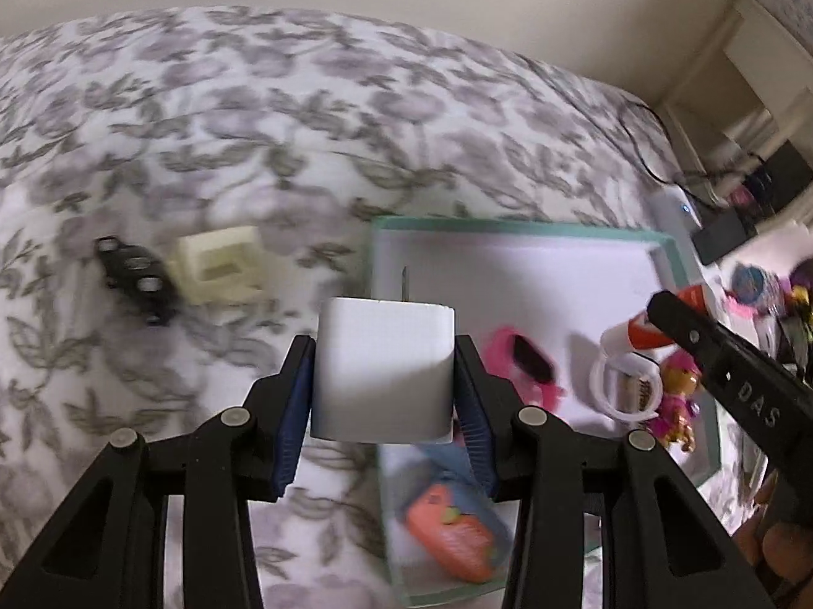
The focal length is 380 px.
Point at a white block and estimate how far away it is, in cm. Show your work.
Location: (384, 368)
Edge pixels: (314, 368), (452, 376)
Size in the image = √((452 − 314)² + (376 − 368)²) = 138 px
True size ≈ 4.1 cm
Distance = focal length × true size / size in the image = 380 × 4.1 / 138 = 11.3 cm
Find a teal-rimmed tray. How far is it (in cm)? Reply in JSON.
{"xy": [511, 229], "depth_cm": 25.5}
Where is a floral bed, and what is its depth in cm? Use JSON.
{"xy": [146, 146], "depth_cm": 25.6}
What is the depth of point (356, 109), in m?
0.31
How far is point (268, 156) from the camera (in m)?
0.27
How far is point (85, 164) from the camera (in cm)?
24.0
